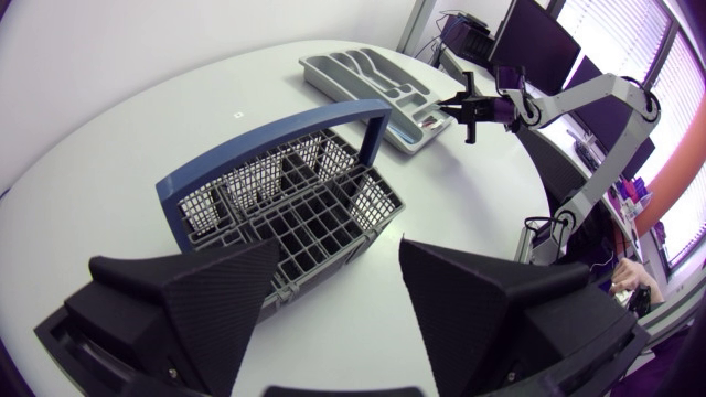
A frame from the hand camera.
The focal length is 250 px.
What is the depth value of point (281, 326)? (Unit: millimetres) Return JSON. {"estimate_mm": 264}
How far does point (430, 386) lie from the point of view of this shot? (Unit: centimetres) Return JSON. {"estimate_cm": 24.2}
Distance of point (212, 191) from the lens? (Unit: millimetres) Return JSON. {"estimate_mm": 228}
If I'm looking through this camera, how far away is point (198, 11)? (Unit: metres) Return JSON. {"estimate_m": 0.444}
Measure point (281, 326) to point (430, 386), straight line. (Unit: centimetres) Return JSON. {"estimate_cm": 22.4}
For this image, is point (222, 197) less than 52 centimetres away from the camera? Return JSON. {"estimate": true}
